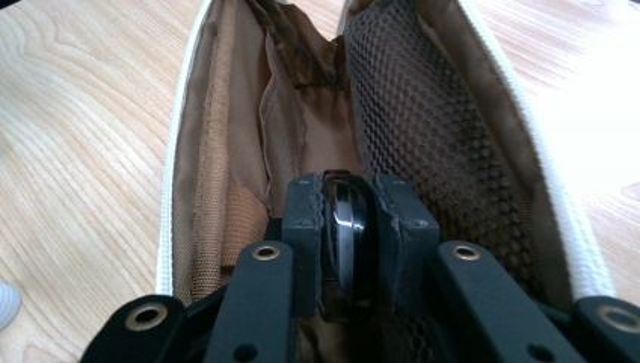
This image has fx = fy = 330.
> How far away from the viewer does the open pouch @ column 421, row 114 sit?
about 114 millimetres
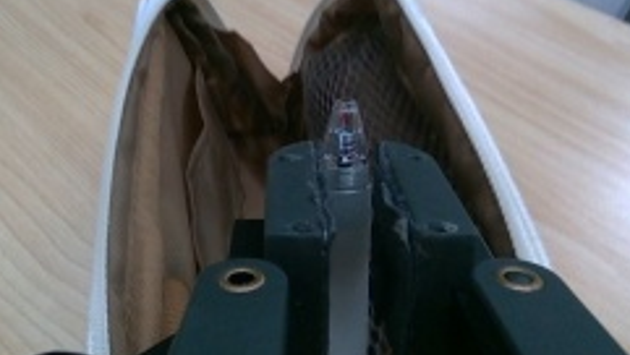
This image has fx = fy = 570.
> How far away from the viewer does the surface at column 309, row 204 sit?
about 81 millimetres
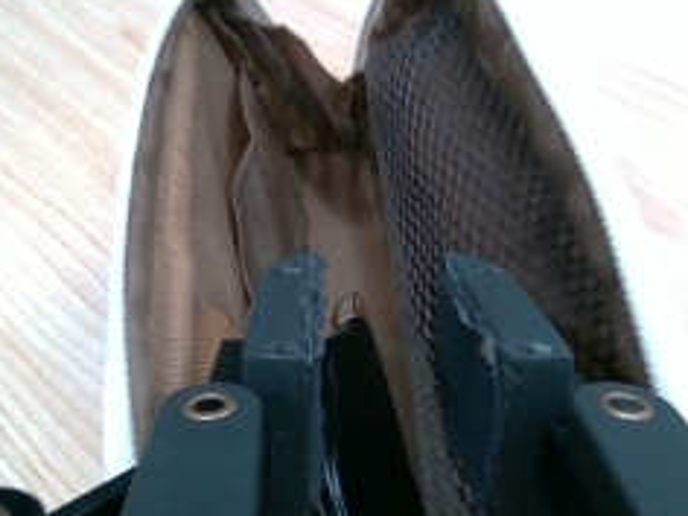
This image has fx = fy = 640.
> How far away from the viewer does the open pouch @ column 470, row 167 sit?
about 149 millimetres
